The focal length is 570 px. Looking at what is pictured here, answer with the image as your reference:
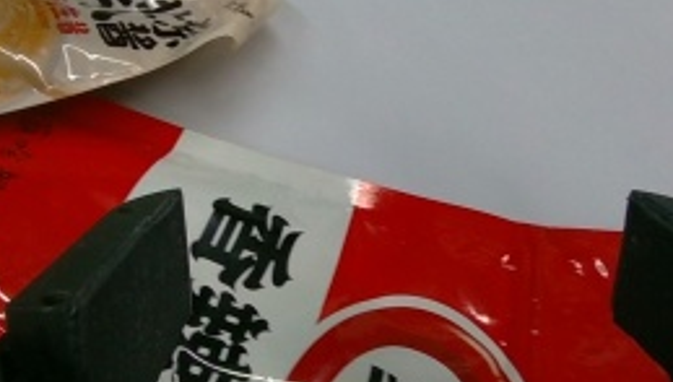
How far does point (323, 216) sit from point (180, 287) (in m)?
0.07

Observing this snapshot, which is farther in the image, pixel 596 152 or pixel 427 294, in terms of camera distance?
pixel 596 152

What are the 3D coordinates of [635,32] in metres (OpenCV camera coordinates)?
(0.135, -0.072, 0.249)

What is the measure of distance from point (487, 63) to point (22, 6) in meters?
0.16

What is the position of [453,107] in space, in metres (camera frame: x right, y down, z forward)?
(0.043, -0.030, 0.205)

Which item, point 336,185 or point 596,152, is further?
point 596,152

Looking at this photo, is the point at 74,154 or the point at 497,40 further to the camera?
the point at 497,40

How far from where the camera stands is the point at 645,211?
0.293 feet

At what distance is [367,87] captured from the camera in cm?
20.4

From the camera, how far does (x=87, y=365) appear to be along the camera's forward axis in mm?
66

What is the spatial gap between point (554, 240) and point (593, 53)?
0.361 feet

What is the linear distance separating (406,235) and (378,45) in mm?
86

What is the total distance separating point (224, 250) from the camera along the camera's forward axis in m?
0.15

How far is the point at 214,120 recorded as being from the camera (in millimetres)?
184

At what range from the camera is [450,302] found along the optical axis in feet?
0.51

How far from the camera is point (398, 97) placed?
0.20 meters

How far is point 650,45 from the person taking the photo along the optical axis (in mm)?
246

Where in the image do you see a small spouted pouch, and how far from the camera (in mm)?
(24,29), 161 mm
